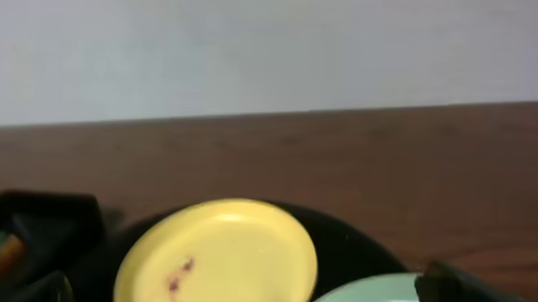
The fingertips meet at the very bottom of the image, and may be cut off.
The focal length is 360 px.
The distance separating the yellow plate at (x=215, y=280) from the fingertips is 25.4 cm.
